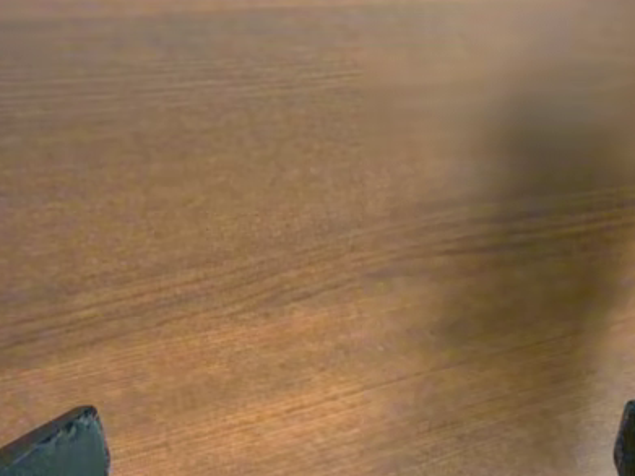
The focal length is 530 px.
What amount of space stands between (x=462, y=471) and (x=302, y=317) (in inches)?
4.81

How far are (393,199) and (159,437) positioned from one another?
0.683 ft

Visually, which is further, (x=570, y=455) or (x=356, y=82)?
(x=356, y=82)

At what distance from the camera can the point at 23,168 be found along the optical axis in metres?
0.345

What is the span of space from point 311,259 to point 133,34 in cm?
23.6

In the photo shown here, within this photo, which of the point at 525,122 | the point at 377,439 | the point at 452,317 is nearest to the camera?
the point at 377,439

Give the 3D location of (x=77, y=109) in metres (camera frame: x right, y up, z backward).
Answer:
(-0.163, 0.088, -0.376)

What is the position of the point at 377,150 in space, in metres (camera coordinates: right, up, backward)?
(0.045, 0.065, -0.389)

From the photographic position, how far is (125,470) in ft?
0.853

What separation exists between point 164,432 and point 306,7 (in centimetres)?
36.6

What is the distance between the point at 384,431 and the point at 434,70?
0.304 metres

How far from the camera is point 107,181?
0.347m

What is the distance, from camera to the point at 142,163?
359 mm

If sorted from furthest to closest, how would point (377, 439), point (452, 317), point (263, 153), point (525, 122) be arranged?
1. point (525, 122)
2. point (263, 153)
3. point (452, 317)
4. point (377, 439)

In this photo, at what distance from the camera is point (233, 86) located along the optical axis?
0.405m

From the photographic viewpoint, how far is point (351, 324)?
1.026 feet

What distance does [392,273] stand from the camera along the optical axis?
13.17 inches

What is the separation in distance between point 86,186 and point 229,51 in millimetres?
160

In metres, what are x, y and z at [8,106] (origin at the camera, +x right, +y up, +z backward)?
(-0.205, 0.088, -0.371)

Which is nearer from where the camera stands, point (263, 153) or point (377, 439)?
point (377, 439)

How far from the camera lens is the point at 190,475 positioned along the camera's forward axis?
10.28 inches

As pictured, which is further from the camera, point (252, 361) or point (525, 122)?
point (525, 122)

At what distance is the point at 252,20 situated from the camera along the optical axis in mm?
449
